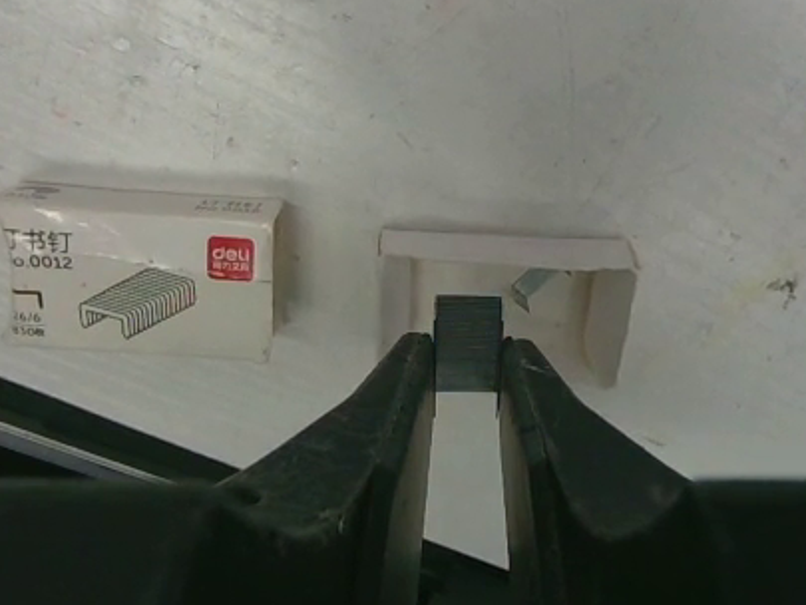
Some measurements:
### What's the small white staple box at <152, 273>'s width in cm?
3.1

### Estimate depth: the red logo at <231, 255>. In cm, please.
14.7

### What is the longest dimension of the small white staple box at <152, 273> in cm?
4.8

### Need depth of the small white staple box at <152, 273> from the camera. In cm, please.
14.7

